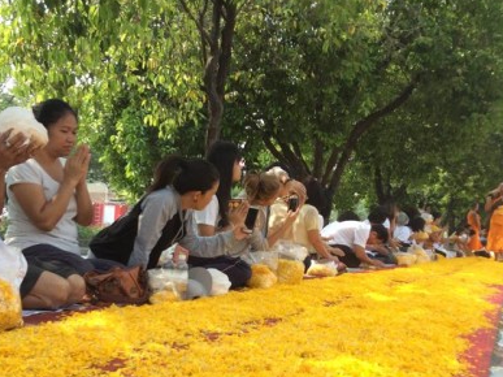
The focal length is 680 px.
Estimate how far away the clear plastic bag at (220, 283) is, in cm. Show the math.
Opposite edges: (213, 268), (213, 296)
Physical size ≈ 20.7 cm
Size in pixels = 296 − 268 = 28 px
Distance = focal length × physical size / size in pixels = 680 × 20.7 / 28 = 502.7 cm
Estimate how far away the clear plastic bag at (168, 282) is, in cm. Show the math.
Opposite edges: (148, 284), (188, 284)
Physical size ≈ 26.8 cm
Size in pixels = 188 − 148 = 40 px
Distance = focal length × physical size / size in pixels = 680 × 26.8 / 40 = 455.6 cm
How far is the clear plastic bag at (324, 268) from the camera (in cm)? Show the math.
Opposite edges: (306, 270), (338, 272)
Physical size ≈ 35.8 cm
Size in pixels = √((338 − 306)² + (272 − 270)²) = 32 px
Distance = focal length × physical size / size in pixels = 680 × 35.8 / 32 = 760.7 cm
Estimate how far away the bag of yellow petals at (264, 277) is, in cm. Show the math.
Opposite edges: (249, 281), (277, 281)
Physical size ≈ 24.4 cm
Size in pixels = 277 − 249 = 28 px
Distance = focal length × physical size / size in pixels = 680 × 24.4 / 28 = 592.6 cm
